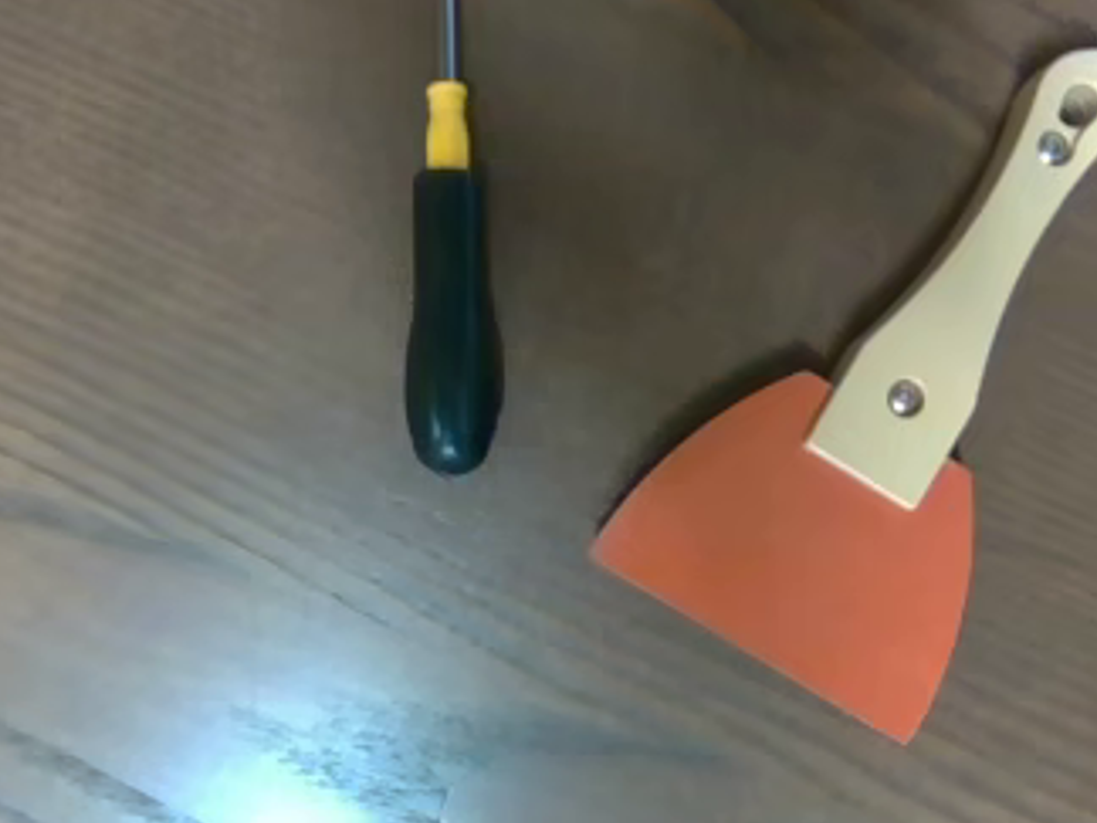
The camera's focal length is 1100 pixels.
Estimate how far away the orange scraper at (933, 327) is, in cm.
28.2
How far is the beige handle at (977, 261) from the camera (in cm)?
28.2
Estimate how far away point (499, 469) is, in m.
0.294
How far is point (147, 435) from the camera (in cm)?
29.1
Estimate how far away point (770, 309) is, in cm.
29.5
